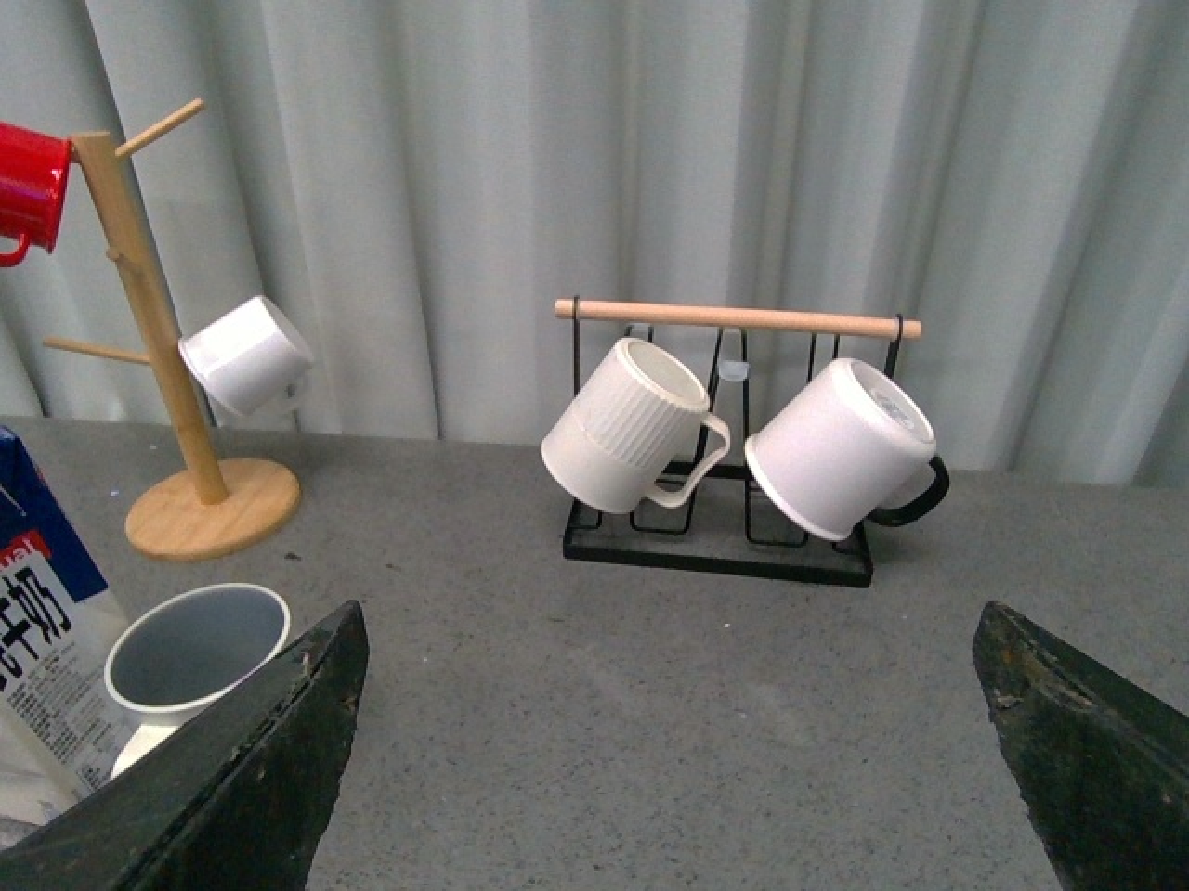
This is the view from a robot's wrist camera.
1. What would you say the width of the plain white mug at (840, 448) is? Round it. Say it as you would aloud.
Eleven centimetres
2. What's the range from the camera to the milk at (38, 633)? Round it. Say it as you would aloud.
Thirty-two centimetres
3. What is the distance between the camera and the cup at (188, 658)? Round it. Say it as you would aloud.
Thirty-eight centimetres
